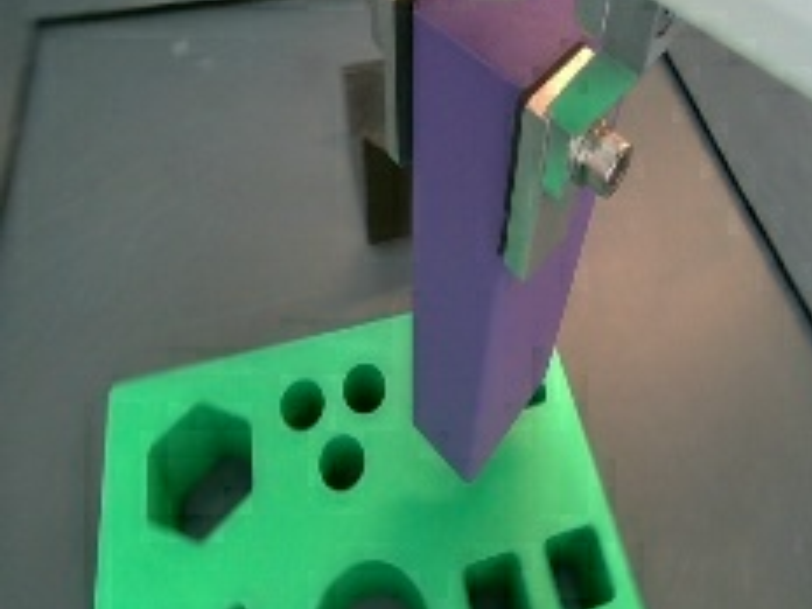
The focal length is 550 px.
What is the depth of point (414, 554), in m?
0.245
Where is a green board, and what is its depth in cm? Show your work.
Position in the image: (519, 589)
Opposite edges: (103, 526), (614, 526)
Span in the image = 614 - 103 = 511 px
Real span ≈ 23.1 cm
Depth = focal length * real span / span in the image = 550 * 23.1 / 511 = 24.9 cm
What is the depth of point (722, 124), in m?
0.443
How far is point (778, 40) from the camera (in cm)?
6.5
